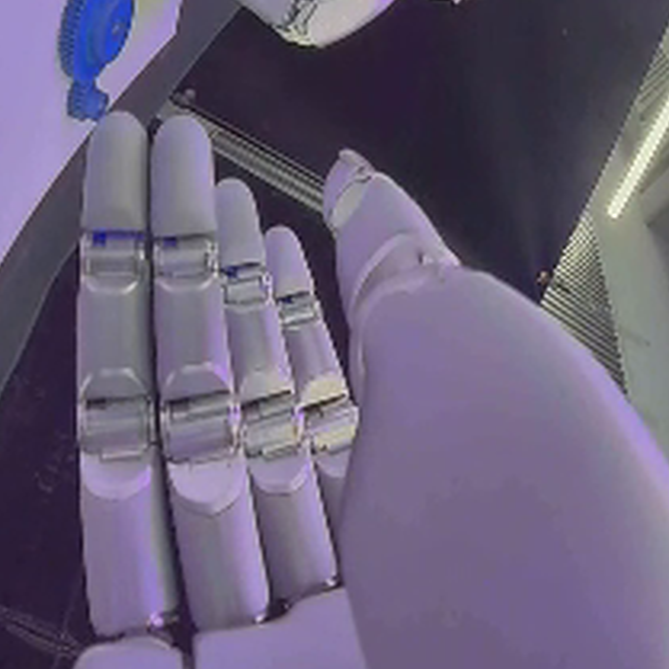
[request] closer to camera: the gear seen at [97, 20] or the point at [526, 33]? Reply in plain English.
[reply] Comparing the gear seen at [97, 20] and the point at [526, 33], the smaller distance from the camera belongs to the gear seen at [97, 20].
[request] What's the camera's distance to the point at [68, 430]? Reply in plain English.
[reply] Seen from the camera, the point at [68, 430] lies at a depth of 74.6cm.
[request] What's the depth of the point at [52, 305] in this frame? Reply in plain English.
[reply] The point at [52, 305] appears at a camera distance of 70.5cm.
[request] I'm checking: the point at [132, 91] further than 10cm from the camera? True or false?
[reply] True
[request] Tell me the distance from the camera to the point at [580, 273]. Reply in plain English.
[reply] The distance from the camera to the point at [580, 273] is 169.8cm.
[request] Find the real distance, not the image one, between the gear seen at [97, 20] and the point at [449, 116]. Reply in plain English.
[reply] Measured in 3D, the distance from the gear seen at [97, 20] to the point at [449, 116] is 96.0cm.
